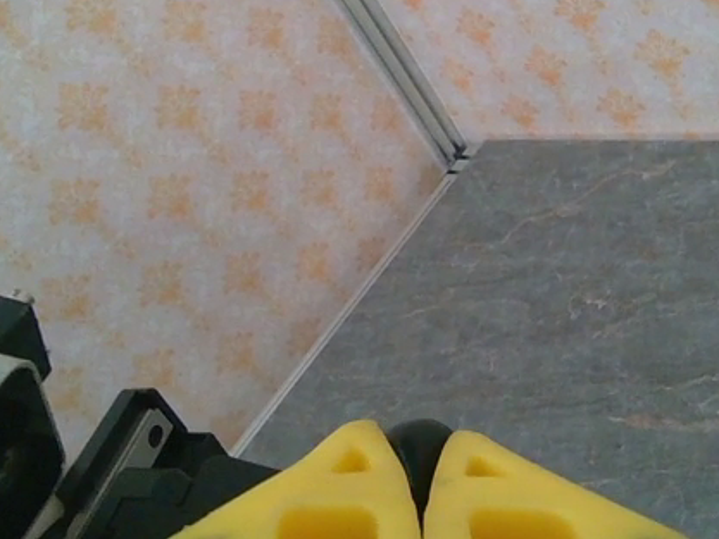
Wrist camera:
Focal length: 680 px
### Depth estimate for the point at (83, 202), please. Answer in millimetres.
About 695 millimeters.

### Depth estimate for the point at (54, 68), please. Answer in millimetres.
About 658 millimeters.

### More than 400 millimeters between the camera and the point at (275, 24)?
Yes.

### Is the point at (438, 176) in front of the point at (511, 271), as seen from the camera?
No.

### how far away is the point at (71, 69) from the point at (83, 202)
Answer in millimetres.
About 129 millimeters.

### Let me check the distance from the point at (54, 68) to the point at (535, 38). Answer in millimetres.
About 487 millimeters.

